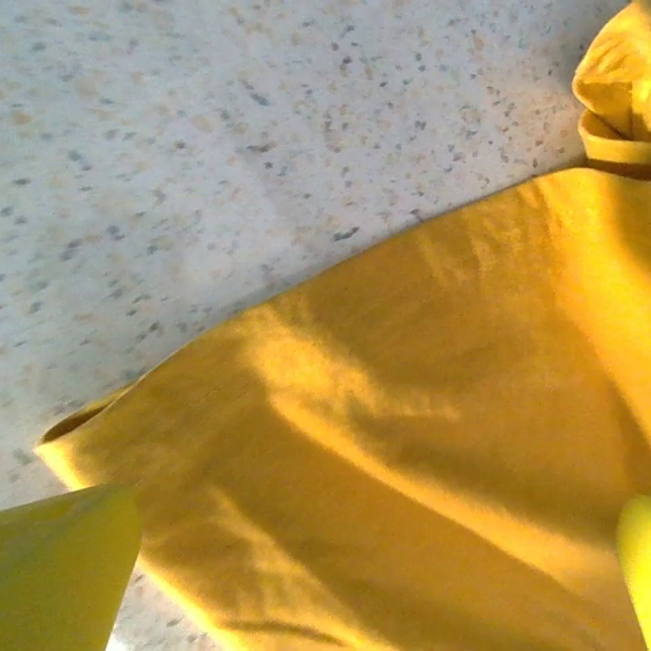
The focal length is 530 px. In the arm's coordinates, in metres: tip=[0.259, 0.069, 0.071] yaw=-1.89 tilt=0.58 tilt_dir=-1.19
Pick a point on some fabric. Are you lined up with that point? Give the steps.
Fabric: at (393, 457)
Going straight down, the gripper lands at: (282, 427)
Offset right in the image ≈ 0.034 m
Offset up in the image ≈ -0.013 m
Image right, in the arm's axes = (cos(yaw), sin(yaw)) = (cos(-1.89), sin(-1.89)) = (-0.314, -0.949)
Image up, in the arm's axes = (-sin(yaw), cos(yaw)) = (0.949, -0.314)
Move = offset right × image right + offset up × image up = 0.034 × (-0.314, -0.949) + (-0.013) × (0.949, -0.314) = (-0.023, -0.028) m
Target = tip + move = (0.259, 0.069) + (-0.023, -0.028) = (0.236, 0.041) m
Length of the move = √((-0.023)² + (-0.028)²) = 0.036 m
Lined up (within 0.02 m)? 0.036 ≥ 0.02, so no
